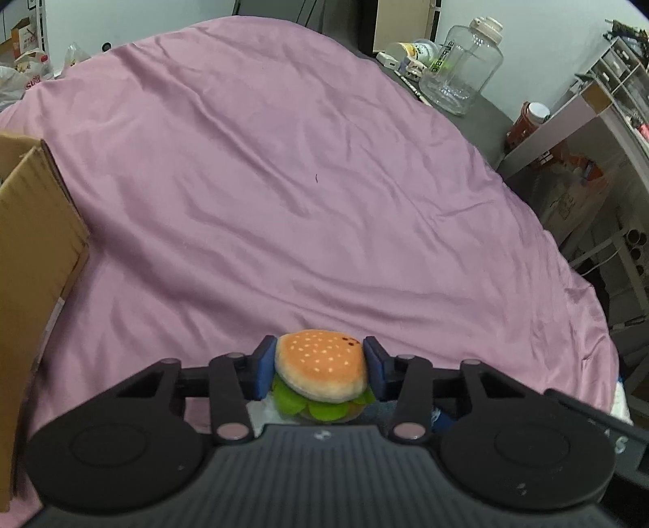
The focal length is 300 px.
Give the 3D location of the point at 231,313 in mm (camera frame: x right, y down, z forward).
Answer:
(-51, 24, 166)

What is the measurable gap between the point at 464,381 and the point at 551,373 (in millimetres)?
270

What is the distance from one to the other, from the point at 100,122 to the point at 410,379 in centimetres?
31.5

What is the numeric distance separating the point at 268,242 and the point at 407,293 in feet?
0.35

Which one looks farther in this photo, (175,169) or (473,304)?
(473,304)

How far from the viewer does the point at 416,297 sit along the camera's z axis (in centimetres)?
22.0

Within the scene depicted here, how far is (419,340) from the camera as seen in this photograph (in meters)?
0.20

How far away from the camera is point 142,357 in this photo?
14.1 centimetres

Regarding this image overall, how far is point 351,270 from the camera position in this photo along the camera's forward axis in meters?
0.21

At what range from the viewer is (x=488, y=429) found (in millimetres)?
55

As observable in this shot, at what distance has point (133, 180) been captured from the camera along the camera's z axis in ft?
0.61

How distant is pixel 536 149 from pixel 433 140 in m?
0.26

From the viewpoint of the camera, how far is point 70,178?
0.536 feet

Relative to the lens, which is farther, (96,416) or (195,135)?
(195,135)

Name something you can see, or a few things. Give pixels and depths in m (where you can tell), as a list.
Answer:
- cardboard box (33,252)
- big clear water jug (463,65)
- little plush burger (321,372): 0.120 m
- pink bedsheet (284,183): 0.230 m

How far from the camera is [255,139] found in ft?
0.79

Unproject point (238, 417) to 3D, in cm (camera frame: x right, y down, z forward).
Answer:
(-2.0, 3.5, 6.5)

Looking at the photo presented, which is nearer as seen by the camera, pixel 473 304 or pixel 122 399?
pixel 122 399
